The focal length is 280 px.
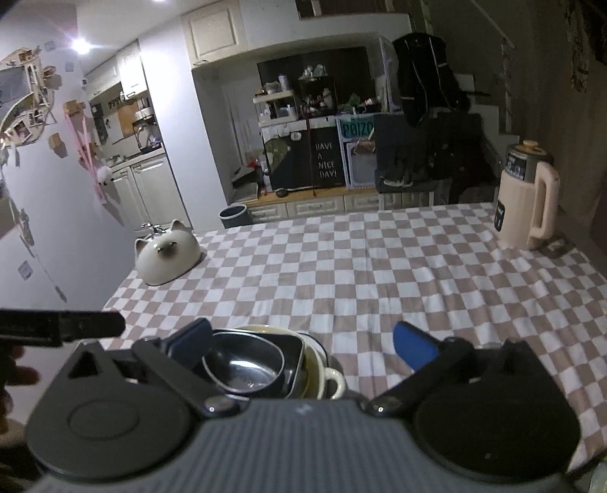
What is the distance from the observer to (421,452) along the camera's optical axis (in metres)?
0.039

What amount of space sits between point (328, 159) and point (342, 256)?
1.743 m

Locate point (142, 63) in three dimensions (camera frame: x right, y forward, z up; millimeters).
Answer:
(-1354, 1640, 1612)

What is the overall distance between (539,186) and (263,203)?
6.988 ft

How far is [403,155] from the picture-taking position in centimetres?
188.5

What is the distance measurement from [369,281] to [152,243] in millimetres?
500

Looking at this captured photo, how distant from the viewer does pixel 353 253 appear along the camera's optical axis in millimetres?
606

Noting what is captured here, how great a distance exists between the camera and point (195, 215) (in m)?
2.454

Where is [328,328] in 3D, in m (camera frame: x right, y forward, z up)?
(0.038, 0.444, -0.114)

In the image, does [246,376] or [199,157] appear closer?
[246,376]

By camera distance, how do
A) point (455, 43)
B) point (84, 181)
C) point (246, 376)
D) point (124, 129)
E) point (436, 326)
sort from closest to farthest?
point (246, 376) → point (436, 326) → point (84, 181) → point (455, 43) → point (124, 129)

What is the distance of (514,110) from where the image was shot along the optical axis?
5.416 ft

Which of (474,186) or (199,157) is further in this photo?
(199,157)

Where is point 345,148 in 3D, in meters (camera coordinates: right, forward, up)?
(0.309, 2.045, 0.836)

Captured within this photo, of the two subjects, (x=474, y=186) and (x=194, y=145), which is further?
(x=194, y=145)

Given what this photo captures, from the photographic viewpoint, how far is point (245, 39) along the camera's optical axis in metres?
1.551

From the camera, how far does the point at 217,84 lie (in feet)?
6.982

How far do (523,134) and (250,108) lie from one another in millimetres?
2511

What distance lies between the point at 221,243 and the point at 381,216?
0.438 m

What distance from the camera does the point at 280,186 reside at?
2353 mm

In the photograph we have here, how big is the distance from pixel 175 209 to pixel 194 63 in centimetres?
136.2

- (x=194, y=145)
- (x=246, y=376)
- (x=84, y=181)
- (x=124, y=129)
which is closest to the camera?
(x=246, y=376)

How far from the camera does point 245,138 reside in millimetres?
2480
